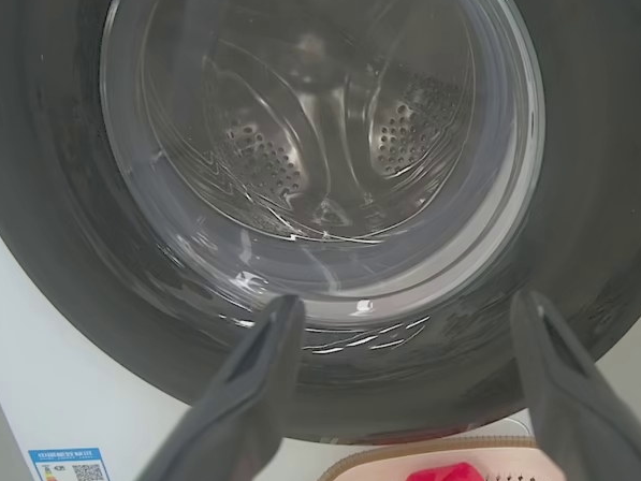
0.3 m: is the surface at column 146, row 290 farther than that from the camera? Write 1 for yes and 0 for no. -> 1
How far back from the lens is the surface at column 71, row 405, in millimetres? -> That's 532 mm.
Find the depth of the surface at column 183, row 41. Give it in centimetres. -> Approximately 39 cm.
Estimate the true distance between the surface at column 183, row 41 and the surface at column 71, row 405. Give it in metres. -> Around 0.36 m, point to point.
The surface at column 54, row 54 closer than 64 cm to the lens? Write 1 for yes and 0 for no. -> 1
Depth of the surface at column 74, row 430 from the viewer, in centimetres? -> It's roughly 55 cm from the lens.
